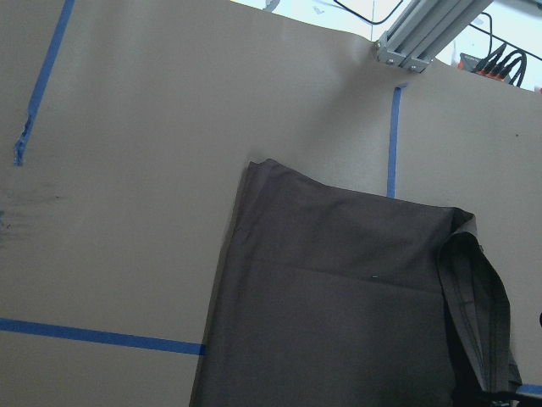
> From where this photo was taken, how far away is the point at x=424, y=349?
42.8 centimetres
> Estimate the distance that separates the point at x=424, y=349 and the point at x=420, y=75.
34.4 centimetres
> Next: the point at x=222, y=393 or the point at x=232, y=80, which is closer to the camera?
the point at x=222, y=393
